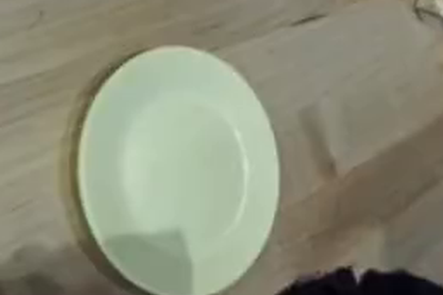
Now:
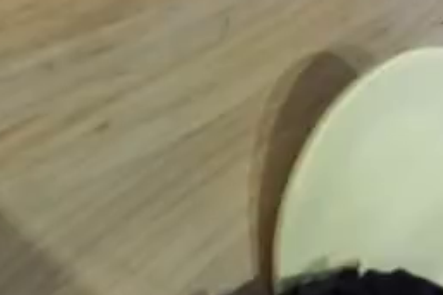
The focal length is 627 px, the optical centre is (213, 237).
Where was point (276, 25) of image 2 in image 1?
[92, 16]
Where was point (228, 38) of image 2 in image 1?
[44, 23]
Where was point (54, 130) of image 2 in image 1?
out of view
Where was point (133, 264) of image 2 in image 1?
out of view
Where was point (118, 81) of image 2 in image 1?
out of view
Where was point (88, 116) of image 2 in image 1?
out of view
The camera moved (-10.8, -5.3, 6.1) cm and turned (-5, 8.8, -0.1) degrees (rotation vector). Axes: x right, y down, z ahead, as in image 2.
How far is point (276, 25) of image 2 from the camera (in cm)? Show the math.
Same point in image 1: (92, 16)
Lens distortion: small
Corrected for the turn = (92, 16) rotated by (5, -8.8, 0.1) degrees = (-18, -59)
Shift in x = -18 − 276 = -294 px
Pixels from centre = -18 − 213 = -231 px
Depth = (focal length × move right − pixels from centre × move ahead) ÷ shift = (627 × (-10.8) − (-231) × 6.1) ÷ (-294) = (-6771.6 − (-1409.1)) ÷ (-294) = -5362.5 ÷ (-294) = 18.2 cm
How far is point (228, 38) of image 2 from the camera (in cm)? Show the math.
Same point in image 1: (44, 23)
Lens distortion: small
Corrected for the turn = (44, 23) rotated by (5, -8.8, 0.1) degrees = (-73, -55)
Shift in x = -73 − 228 = -301 px
Pixels from centre = -73 − 213 = -286 px
Depth = (focal length × move right − pixels from centre × move ahead) ÷ shift = (627 × (-10.8) − (-286) × 6.1) ÷ (-301) = (-6771.6 − (-1744.6)) ÷ (-301) = -5027 ÷ (-301) = 16.7 cm
